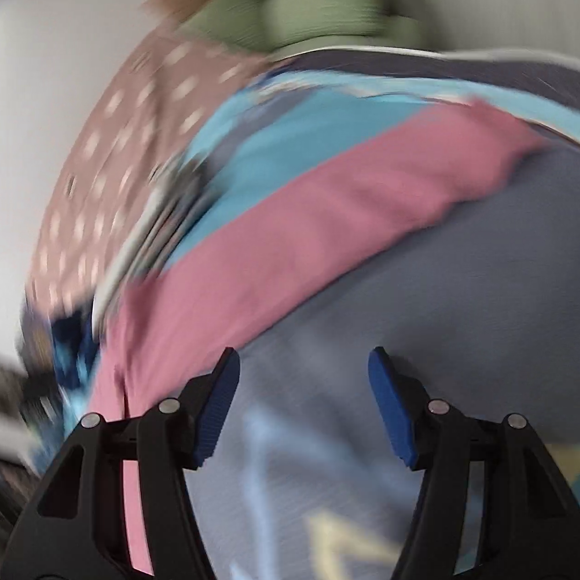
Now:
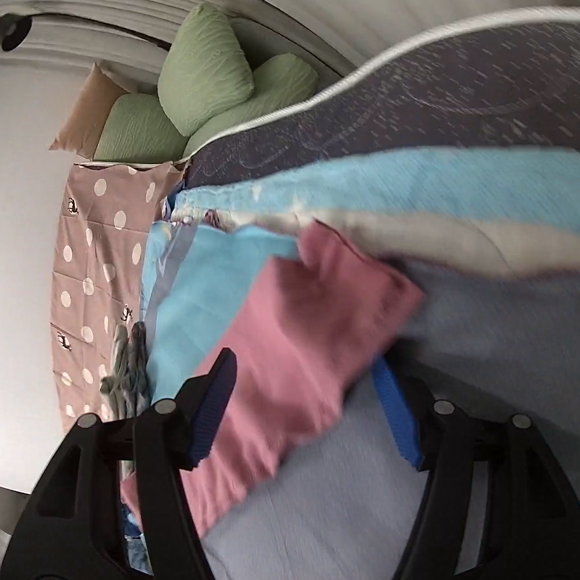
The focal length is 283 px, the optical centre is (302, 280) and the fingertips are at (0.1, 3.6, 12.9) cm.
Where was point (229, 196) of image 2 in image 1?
[355, 80]
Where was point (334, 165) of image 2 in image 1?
[477, 84]
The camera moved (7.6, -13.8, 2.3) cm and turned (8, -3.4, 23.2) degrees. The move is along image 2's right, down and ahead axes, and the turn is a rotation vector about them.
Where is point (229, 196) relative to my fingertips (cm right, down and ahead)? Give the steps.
In image 1: (355, 80)
Lens distortion: too large to triangulate
Estimated depth ≈ 32.0 cm
Right of the camera ≈ -8.8 cm
Down from the camera ≈ -10.1 cm
Offset = (right, down, depth) - fingertips = (-8.8, -10.1, 32.0) - (0.1, 3.6, 12.9) = (-8.9, -13.7, 19.1) cm
Between the fingers? no
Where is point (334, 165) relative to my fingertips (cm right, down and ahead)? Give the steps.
In image 1: (477, 84)
Lens distortion: too large to triangulate
Estimated depth ≈ 18.3 cm
Right of the camera ≈ 2.2 cm
Down from the camera ≈ -8.0 cm
Offset = (right, down, depth) - fingertips = (2.2, -8.0, 18.3) - (0.1, 3.6, 12.9) = (2.1, -11.6, 5.4) cm
Between the fingers? no
